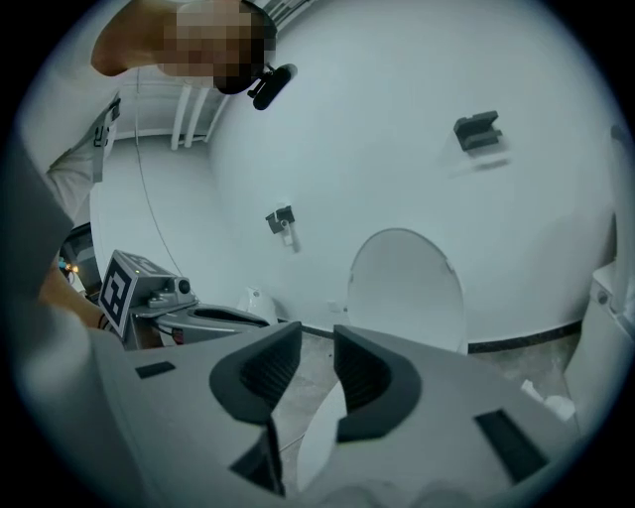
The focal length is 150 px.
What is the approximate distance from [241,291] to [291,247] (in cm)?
107.2

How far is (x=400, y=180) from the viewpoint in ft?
1.778

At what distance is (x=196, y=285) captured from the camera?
1314 millimetres

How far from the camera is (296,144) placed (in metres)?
0.781

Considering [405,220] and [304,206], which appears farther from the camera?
[304,206]

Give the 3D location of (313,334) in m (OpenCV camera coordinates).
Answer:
(-0.049, 0.767, 1.239)

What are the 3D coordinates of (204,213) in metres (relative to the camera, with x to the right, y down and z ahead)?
(-1.339, -0.426, 1.489)

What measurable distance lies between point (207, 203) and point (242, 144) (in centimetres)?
88.4

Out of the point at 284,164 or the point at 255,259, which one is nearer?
the point at 284,164

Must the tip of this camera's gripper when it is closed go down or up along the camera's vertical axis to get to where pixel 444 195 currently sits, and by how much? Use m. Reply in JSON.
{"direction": "up", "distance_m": 0.262}

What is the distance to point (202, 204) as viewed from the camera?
4.861 ft

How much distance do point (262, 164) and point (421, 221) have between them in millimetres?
1102

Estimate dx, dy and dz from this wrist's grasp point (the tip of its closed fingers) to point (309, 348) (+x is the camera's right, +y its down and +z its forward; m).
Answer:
(-0.070, 0.761, 0.990)

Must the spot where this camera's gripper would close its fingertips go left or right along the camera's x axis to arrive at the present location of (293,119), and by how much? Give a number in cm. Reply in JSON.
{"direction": "left", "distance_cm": 14.7}

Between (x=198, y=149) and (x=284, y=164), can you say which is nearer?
(x=284, y=164)

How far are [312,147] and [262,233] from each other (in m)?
0.809

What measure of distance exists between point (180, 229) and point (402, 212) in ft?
6.506

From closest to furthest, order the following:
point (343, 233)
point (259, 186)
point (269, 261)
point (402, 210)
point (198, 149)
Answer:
point (402, 210) → point (343, 233) → point (259, 186) → point (269, 261) → point (198, 149)

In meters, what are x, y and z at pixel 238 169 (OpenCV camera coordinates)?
(-0.753, -0.763, 1.212)

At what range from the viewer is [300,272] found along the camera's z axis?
109.7 centimetres

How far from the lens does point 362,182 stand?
64.0 cm

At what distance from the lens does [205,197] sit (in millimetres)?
1516

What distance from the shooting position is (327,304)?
102.3 cm

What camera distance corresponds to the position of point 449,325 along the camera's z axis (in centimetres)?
29.4

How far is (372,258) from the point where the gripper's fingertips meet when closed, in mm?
371

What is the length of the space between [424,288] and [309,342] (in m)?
1.137

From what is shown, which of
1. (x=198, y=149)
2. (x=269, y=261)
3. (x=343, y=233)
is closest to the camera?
(x=343, y=233)
